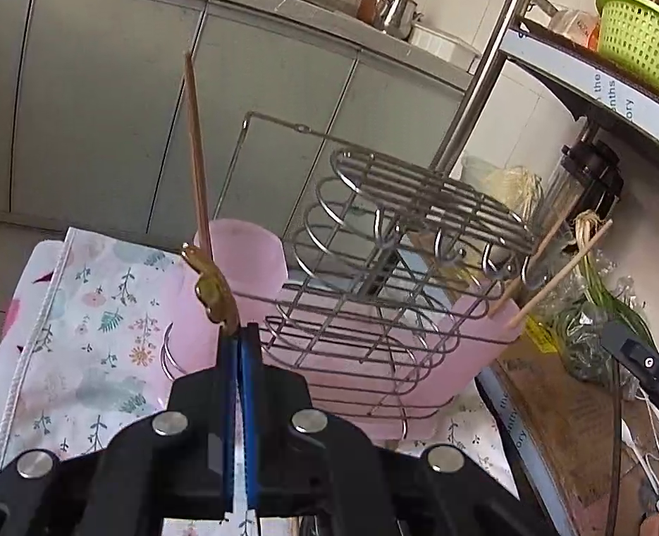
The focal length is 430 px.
Along the camera's viewing axis, the point at x=0, y=235 is 92 centimetres out.
Relative to the camera, the point at x=474, y=340 sits at a depth of 33 centimetres.
From the point at x=370, y=77 to the point at x=201, y=461 it is 110 centimetres.
